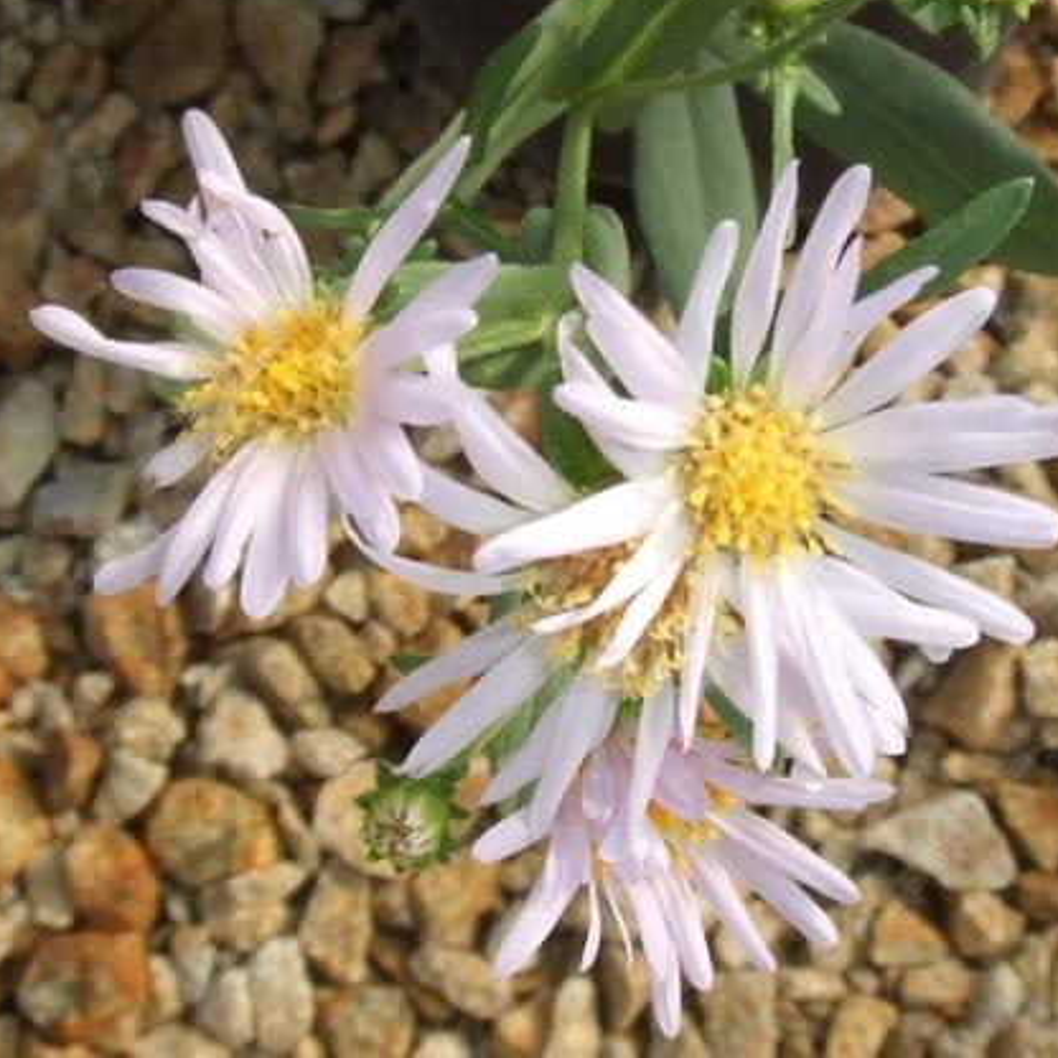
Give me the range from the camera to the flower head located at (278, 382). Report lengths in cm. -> Somewhere near 18.9 cm.
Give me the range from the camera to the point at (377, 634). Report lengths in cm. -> Somewhere near 27.5 cm.
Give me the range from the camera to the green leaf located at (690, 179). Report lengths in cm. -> Somewhere near 24.7 cm.
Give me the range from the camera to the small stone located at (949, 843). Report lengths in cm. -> Somewhere near 27.1 cm.
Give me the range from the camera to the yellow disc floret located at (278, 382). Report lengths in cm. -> Somewhere near 18.9 cm.
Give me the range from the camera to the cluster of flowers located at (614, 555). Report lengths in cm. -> Somewhere near 18.9 cm.
